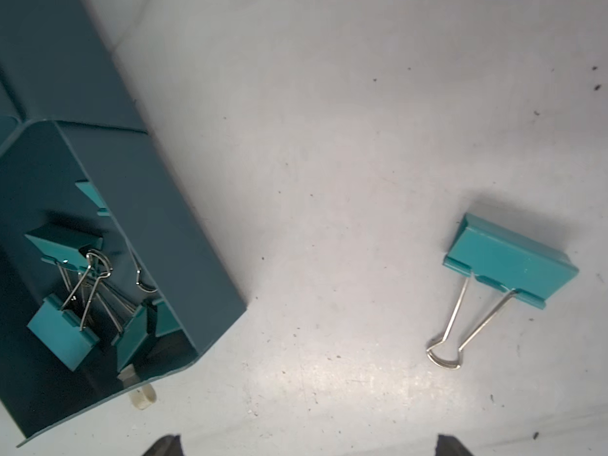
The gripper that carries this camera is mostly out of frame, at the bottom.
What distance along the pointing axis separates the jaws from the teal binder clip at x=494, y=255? Approximately 8.2 cm
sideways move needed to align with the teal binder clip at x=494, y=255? Right by 8.8 cm
